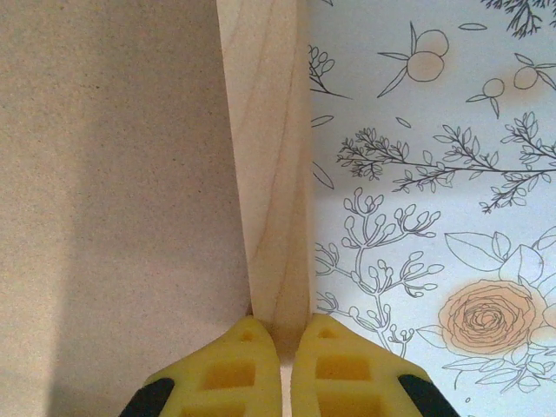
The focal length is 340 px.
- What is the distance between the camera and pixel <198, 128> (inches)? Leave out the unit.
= 4.6
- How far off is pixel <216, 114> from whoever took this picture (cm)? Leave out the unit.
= 11.4
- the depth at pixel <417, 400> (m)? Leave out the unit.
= 0.055
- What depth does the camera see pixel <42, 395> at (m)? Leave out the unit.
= 0.176
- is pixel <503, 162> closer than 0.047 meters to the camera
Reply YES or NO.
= NO
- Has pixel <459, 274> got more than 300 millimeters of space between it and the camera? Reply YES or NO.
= NO
